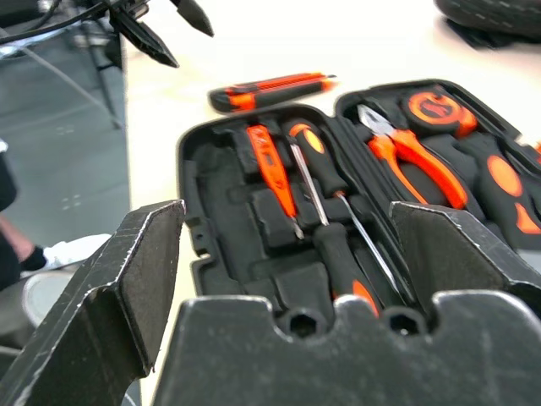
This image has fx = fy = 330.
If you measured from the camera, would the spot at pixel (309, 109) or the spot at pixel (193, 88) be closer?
The spot at pixel (309, 109).
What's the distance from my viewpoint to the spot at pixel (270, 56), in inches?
17.2 inches.
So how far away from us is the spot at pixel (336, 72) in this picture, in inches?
16.0 inches.
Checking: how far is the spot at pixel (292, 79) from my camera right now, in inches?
15.0 inches.
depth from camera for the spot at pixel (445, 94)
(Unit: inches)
12.8 inches.
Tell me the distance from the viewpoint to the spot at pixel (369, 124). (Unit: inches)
12.1 inches.
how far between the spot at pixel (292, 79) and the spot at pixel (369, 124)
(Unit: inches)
4.7 inches.
